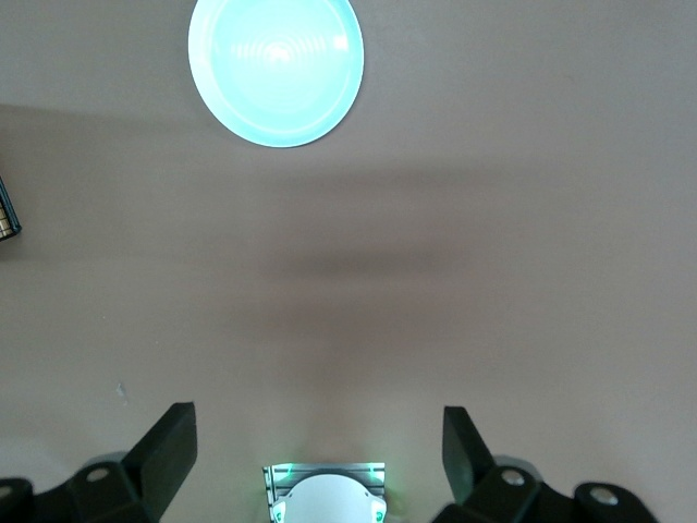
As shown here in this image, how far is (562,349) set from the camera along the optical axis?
600 mm

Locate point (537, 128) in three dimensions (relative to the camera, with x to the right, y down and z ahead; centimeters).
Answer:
(21.7, -15.7, 48.8)

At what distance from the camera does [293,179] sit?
511 mm

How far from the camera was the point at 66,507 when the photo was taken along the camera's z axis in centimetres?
9.7

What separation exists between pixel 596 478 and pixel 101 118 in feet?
2.951

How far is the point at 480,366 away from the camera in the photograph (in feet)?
2.003

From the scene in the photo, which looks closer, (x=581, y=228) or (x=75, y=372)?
(x=581, y=228)

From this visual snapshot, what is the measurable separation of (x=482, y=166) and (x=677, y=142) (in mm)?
230

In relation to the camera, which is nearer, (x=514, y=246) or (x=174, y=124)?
(x=174, y=124)

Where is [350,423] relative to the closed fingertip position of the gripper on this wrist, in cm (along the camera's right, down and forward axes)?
(0.9, 18.8, 48.7)

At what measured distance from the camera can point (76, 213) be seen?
0.526 metres

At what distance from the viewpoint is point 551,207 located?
0.523m

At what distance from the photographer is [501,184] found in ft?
1.680

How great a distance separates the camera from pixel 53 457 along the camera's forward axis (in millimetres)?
675

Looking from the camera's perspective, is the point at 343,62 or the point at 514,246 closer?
the point at 343,62

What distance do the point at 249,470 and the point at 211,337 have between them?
0.839 ft

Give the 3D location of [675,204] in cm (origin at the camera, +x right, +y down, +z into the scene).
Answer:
(40.5, -7.4, 52.1)

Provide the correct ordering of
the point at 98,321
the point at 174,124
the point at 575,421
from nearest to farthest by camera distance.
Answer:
the point at 174,124 < the point at 98,321 < the point at 575,421

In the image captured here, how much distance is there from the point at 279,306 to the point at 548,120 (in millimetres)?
406

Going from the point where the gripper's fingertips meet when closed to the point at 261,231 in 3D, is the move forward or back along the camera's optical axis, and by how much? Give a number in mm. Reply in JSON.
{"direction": "forward", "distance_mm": 371}

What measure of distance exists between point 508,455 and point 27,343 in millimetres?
746

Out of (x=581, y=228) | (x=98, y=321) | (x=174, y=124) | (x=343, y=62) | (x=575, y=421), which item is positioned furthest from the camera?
(x=575, y=421)

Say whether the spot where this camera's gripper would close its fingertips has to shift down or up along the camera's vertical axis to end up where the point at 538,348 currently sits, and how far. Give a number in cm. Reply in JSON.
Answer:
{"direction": "down", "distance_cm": 6.2}

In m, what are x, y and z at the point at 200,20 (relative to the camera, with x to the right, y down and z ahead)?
(-0.157, -0.254, 0.436)

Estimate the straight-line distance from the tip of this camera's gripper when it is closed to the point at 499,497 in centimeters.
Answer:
8.1

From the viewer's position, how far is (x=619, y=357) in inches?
23.83

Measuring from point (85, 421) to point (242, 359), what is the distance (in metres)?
0.282
